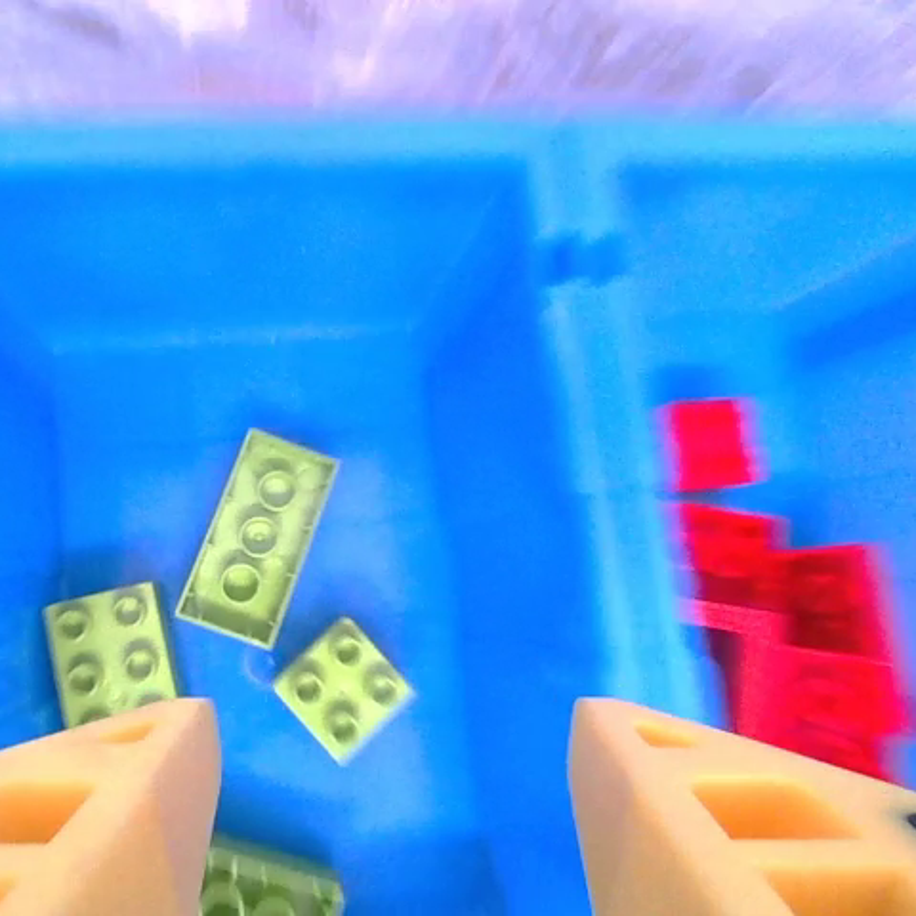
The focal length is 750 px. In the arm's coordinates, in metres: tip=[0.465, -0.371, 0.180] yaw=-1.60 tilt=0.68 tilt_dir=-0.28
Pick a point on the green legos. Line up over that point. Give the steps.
Green legos: at (258, 537)
Spot straight below the gripper: (304, 666)
Offset right in the picture ≈ -0.014 m
Offset up in the picture ≈ 0.040 m
Picture right, in the arm's axes = (cos(yaw), sin(yaw)) = (cos(-1.60), sin(-1.60)) = (-0.029, -1.000)
Picture up, in the arm's axes = (-sin(yaw), cos(yaw)) = (1.000, -0.029)
Move = offset right * picture right + offset up * picture up = -0.014 * (-0.029, -1.000) + 0.040 * (1.000, -0.029) = (0.040, 0.013) m
New position = tip + move = (0.465, -0.371) + (0.040, 0.013) = (0.505, -0.358) m
Length of the move = sqrt(0.040^2 + 0.013^2) = 0.042 m
Lined up to begin with (within 0.02 m)? 0.042 >= 0.02, so no
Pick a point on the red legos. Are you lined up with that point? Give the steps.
Red legos: at (775, 640)
Spot straight below the gripper: (304, 666)
Offset right in the picture ≈ 0.152 m
Offset up in the picture ≈ 0.006 m
Picture right, in the arm's axes = (cos(yaw), sin(yaw)) = (cos(-1.60), sin(-1.60)) = (-0.029, -1.000)
Picture up, in the arm's axes = (-sin(yaw), cos(yaw)) = (1.000, -0.029)
Move = offset right * picture right + offset up * picture up = 0.152 * (-0.029, -1.000) + 0.006 * (1.000, -0.029) = (0.002, -0.152) m
New position = tip + move = (0.465, -0.371) + (0.002, -0.152) = (0.467, -0.523) m
Length of the move = sqrt(0.002^2 + (-0.152)^2) = 0.152 m
Lined up (within 0.02 m)? 0.152 >= 0.02, so no
